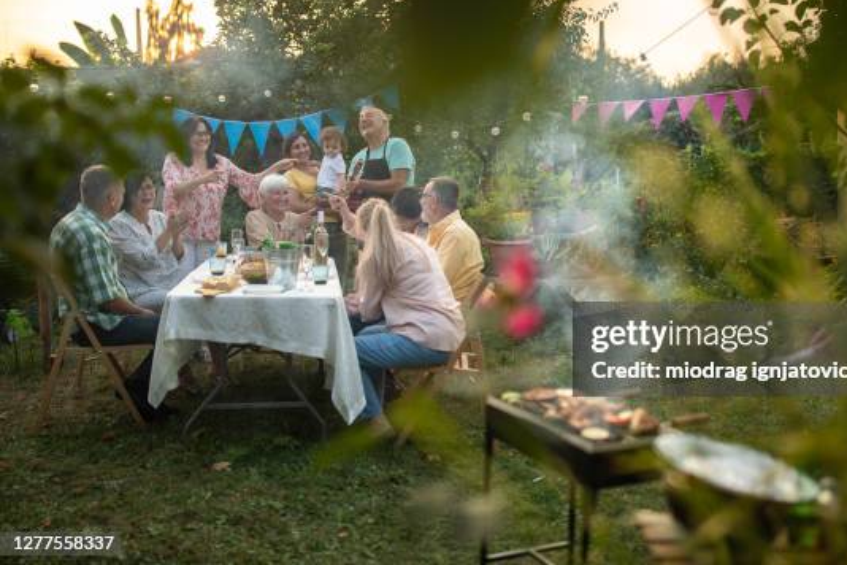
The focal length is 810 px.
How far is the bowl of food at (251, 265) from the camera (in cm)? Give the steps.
Opposite edges: (252, 250), (252, 284)
Physical span ≈ 16.7 cm
Span in the image = 284 - 250 = 34 px
Distance = focal length · physical span / span in the image = 810 · 16.7 / 34 = 397.9 cm
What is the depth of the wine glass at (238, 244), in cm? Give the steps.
Opposite edges: (236, 228), (239, 257)
Physical span ≈ 18.4 cm
Span in the image = √((239 - 236)² + (257 - 228)²) = 29 px
Distance = focal length · physical span / span in the image = 810 · 18.4 / 29 = 513.9 cm
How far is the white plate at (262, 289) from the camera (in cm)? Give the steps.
Opposite edges: (241, 290), (282, 290)
Physical span ≈ 20.0 cm
Span in the image = 282 - 241 = 41 px
Distance = focal length · physical span / span in the image = 810 · 20.0 / 41 = 395.1 cm
